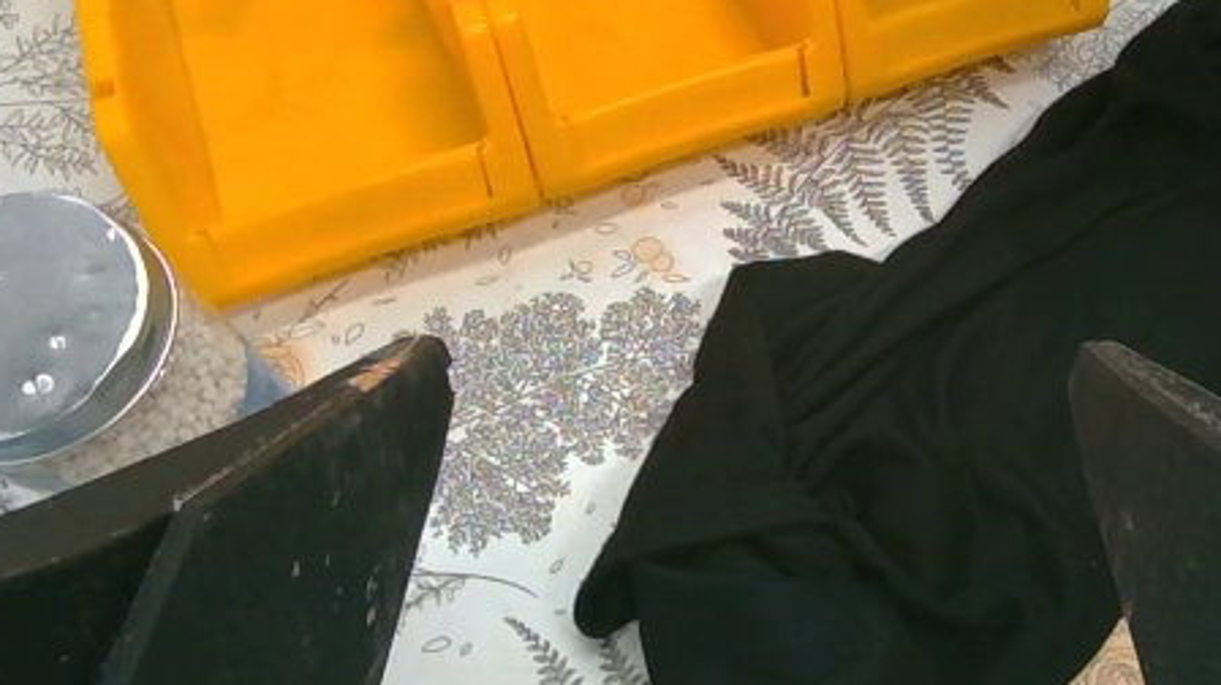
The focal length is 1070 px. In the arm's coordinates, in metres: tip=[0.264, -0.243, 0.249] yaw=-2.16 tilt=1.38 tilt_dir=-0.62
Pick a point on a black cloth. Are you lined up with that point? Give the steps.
Black cloth: at (855, 555)
Where the gripper would land if lowered straight down: (684, 596)
Gap right in the image ≈ 0.052 m
Gap up in the image ≈ 0.016 m
Image right, in the arm's axes = (cos(yaw), sin(yaw)) = (cos(-2.16), sin(-2.16)) = (-0.556, -0.831)
Image up, in the arm's axes = (-sin(yaw), cos(yaw)) = (0.831, -0.556)
Move = gap right × image right + gap up × image up = 0.052 × (-0.556, -0.831) + 0.016 × (0.831, -0.556) = (-0.016, -0.052) m
Goal = tip + move = (0.264, -0.243) + (-0.016, -0.052) = (0.248, -0.295) m
Length of the move = √((-0.016)² + (-0.052)²) = 0.054 m
Lined up (within 0.02 m)? 0.054 ≥ 0.02, so no
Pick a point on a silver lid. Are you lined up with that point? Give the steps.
Silver lid: at (44, 297)
Where the gripper would land if lowered straight down: (684, 596)
Gap right in the image ≈ -0.141 m
Gap up in the image ≈ 0.038 m
Image right, in the arm's axes = (cos(yaw), sin(yaw)) = (cos(-2.16), sin(-2.16)) = (-0.556, -0.831)
Image up, in the arm's axes = (-sin(yaw), cos(yaw)) = (0.831, -0.556)
Move = gap right × image right + gap up × image up = -0.141 × (-0.556, -0.831) + 0.038 × (0.831, -0.556) = (0.110, 0.096) m
Goal = tip + move = (0.264, -0.243) + (0.110, 0.096) = (0.374, -0.147) m
Length of the move = √(0.110² + 0.096²) = 0.146 m
Lined up (within 0.02 m)? 0.146 ≥ 0.02, so no
